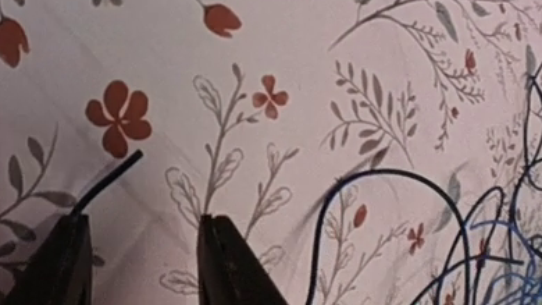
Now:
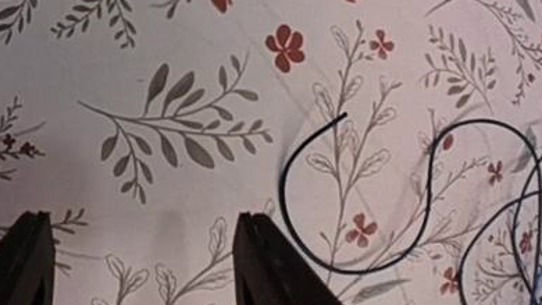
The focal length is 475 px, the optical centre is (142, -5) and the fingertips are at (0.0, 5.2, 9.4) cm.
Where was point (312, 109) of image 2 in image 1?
[165, 209]
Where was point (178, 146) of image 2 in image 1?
out of view
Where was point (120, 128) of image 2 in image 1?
out of view
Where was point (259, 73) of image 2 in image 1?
[76, 162]
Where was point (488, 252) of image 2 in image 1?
out of view
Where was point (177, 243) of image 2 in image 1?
out of view
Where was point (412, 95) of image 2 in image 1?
[312, 164]
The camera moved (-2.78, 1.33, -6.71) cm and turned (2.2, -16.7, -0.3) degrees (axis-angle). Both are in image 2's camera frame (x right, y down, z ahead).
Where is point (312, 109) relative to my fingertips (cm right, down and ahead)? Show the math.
Same point in image 1: (165, 209)
Lens distortion: large, but it mostly cancels out here
With the camera's turn undone = (165, 209) rotated by (-2.2, 16.7, 0.3) degrees = (311, 246)
Parallax in y = 246 - 109 = 137 px
Pixels from centre = 246 - (-5) = 251 px
Depth = (focal length * move down - pixels from centre * move ahead) / parallax = (475 * 1.33 - 251 * (-6.71)) / 137 = (631.75 - (-1684.21)) / 137 = 2315.96 / 137 = 16.9 cm
Right of the camera: about 6.4 cm
Down from the camera: about 4.3 cm
Offset = (right, down, depth) - fingertips = (6.4, 4.3, 16.9) - (0.0, 5.2, 9.4) = (6.4, -0.9, 7.5) cm
Between the fingers? no
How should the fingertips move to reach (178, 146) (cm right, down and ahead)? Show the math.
Same point in image 1: out of view, so can't triangulate
Depth by eye: about 15.5 cm
Right of the camera: about 1.2 cm
Down from the camera: about 5.1 cm
Offset = (right, down, depth) - fingertips = (1.2, 5.1, 15.5) - (0.0, 5.2, 9.4) = (1.2, -0.1, 6.1) cm
Between the fingers? no
